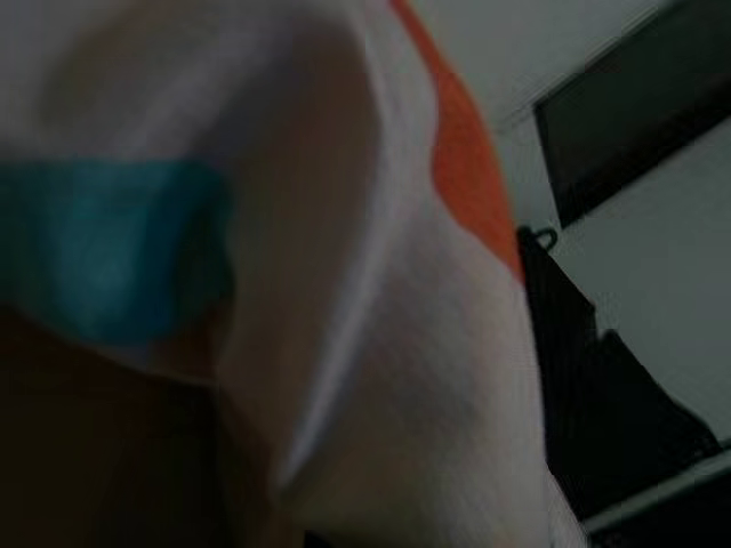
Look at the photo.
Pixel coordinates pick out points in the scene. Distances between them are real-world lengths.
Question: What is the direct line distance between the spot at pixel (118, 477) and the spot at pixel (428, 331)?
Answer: 5.2cm

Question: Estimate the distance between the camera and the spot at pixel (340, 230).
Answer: 5.5cm

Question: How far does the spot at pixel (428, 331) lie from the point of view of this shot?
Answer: 5.7cm

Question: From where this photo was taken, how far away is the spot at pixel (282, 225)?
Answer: 6.1cm

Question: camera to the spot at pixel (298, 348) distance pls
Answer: 5.7cm

